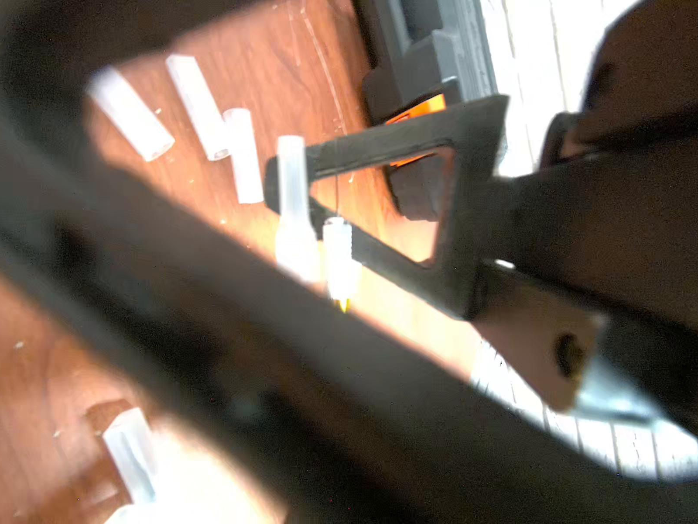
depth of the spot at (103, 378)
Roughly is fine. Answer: 9 centimetres.
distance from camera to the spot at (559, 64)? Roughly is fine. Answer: 41 centimetres.
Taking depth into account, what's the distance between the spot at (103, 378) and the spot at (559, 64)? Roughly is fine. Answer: 56 centimetres.
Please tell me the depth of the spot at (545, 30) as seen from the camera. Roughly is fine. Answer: 41 centimetres.
